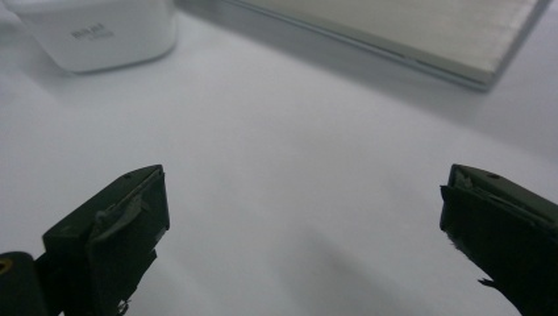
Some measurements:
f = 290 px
- For the container located at (x=99, y=30) and the spot at (x=21, y=63), which is farther from the camera? Reply in plain English.
- My answer is the spot at (x=21, y=63).
- Let me check the distance from the spot at (x=313, y=96) to the spot at (x=49, y=187). Use cm. Reply in plain English.
- Around 18.5 centimeters.
- How far is the spot at (x=317, y=190) from me, looking through this camera? Use cm. Reply in plain English.
- Approximately 16.5 centimeters.
